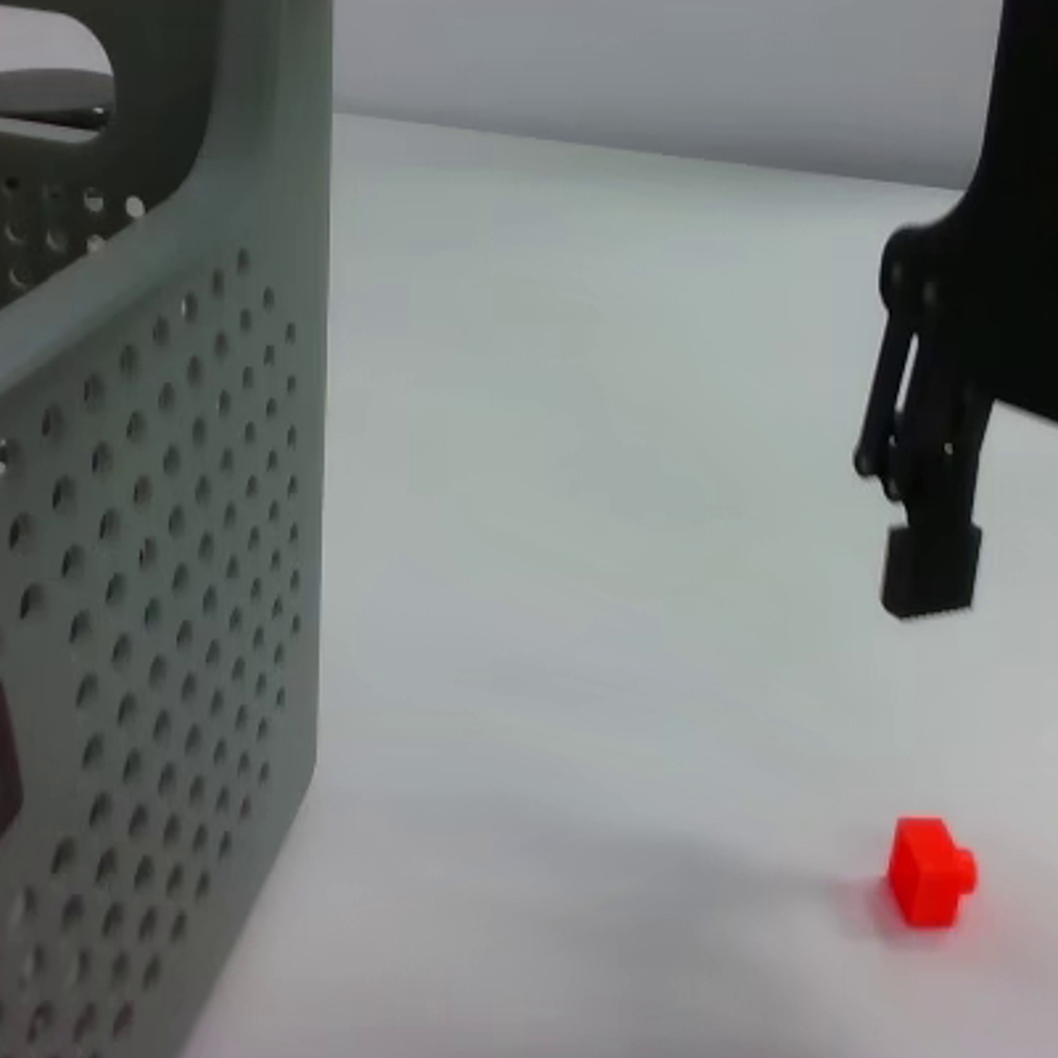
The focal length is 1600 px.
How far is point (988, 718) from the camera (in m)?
0.387
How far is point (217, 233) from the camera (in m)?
0.217
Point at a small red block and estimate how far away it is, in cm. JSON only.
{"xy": [932, 869], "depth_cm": 31.9}
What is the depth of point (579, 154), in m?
0.786
